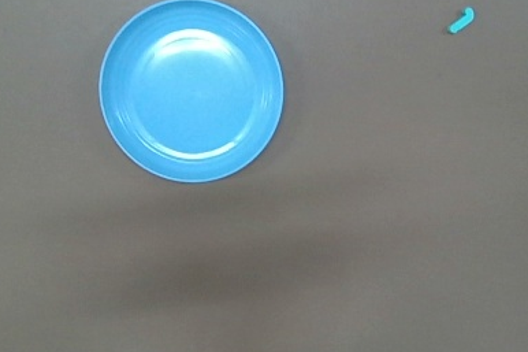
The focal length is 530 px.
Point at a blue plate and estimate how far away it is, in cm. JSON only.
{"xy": [190, 85], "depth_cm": 58.8}
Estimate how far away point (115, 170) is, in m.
0.607
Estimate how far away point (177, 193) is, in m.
0.619
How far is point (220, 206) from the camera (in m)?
0.626
